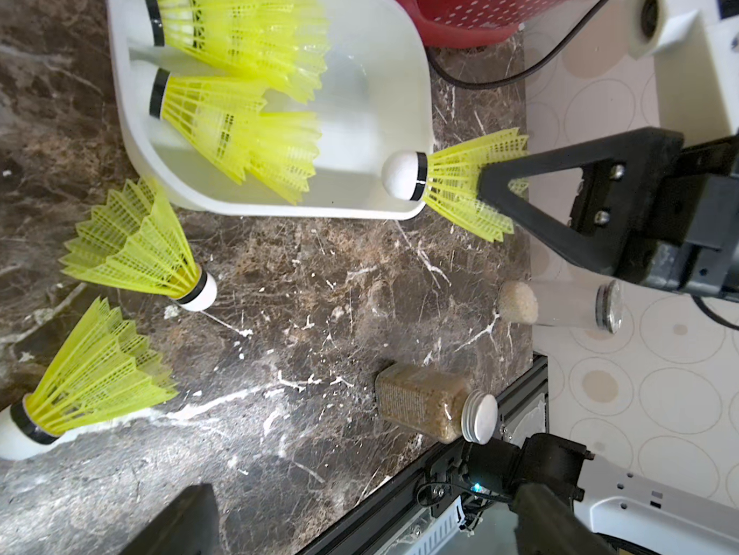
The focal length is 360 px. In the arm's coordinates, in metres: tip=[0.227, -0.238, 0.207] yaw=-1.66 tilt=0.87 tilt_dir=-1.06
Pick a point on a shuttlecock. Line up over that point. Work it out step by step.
Shuttlecock: at (105, 379)
Where the gripper would land: (173, 388)
Gap right in the image: about -0.032 m
Gap up in the image: about 0.012 m
Image right, in the arm's axes = (cos(yaw), sin(yaw)) = (cos(-1.66), sin(-1.66)) = (-0.089, -0.996)
Image up, in the arm's axes = (-sin(yaw), cos(yaw)) = (0.996, -0.089)
Move = gap right * image right + gap up * image up = -0.032 * (-0.089, -0.996) + 0.012 * (0.996, -0.089) = (0.015, 0.031) m
New position = tip + move = (0.227, -0.238) + (0.015, 0.031) = (0.242, -0.207) m
Length of the move = sqrt(0.015^2 + 0.031^2) = 0.034 m
Already lined up (within 0.02 m)? 0.034 >= 0.02, so no
